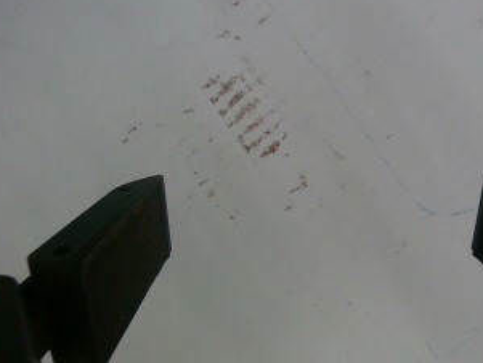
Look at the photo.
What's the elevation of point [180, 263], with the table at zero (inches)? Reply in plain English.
It's 0.0 in up.
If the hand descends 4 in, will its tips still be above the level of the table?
Yes
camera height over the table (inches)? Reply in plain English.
The camera is at 9.9 in.
